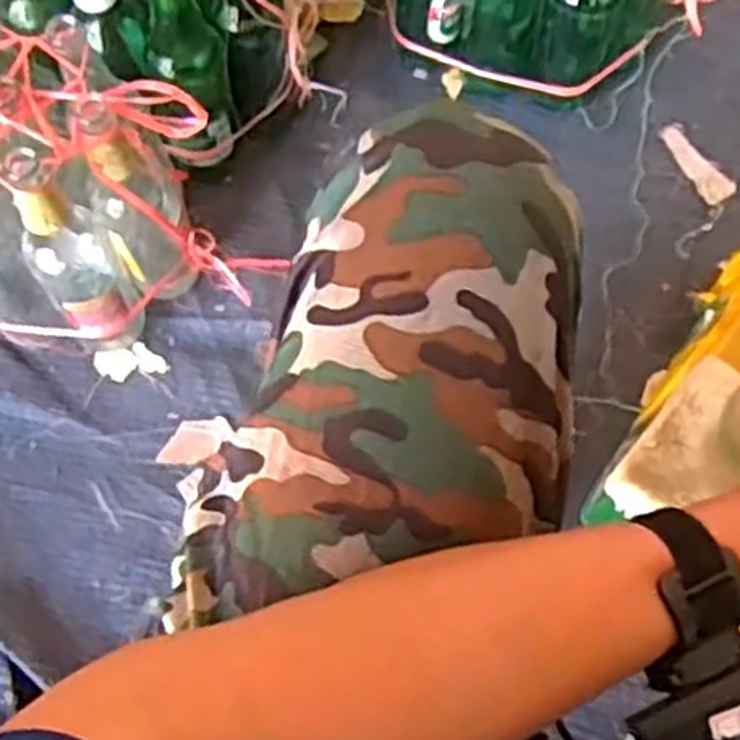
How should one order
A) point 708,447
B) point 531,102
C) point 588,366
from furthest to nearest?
point 531,102, point 588,366, point 708,447

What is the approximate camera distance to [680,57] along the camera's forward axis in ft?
3.380

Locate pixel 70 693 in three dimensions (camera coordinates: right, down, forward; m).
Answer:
(-0.099, 0.108, 0.330)

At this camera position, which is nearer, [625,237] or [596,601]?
[596,601]

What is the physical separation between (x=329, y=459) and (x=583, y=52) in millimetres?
661

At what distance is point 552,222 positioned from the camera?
1.441ft

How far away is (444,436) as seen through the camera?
42.2 centimetres

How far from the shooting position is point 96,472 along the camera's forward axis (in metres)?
0.919

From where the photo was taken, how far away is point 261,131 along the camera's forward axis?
1.006 metres

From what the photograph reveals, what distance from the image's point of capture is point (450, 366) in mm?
420

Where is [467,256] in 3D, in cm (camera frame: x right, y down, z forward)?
(4.1, -4.7, 42.6)

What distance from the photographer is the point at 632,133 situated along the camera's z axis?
101.1 centimetres

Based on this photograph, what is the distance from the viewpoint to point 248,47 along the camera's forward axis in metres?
0.898

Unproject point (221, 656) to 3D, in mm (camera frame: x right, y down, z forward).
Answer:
(-52, 99, 345)

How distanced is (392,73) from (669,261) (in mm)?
335

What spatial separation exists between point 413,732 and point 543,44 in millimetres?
758

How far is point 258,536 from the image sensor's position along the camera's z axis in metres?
0.422

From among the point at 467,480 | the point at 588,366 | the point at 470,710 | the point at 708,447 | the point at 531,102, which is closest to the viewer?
the point at 470,710

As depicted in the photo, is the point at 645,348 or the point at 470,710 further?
the point at 645,348

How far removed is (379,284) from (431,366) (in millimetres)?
42

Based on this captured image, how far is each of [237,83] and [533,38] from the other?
0.280 meters

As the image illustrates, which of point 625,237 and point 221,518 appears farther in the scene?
point 625,237

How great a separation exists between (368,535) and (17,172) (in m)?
0.447
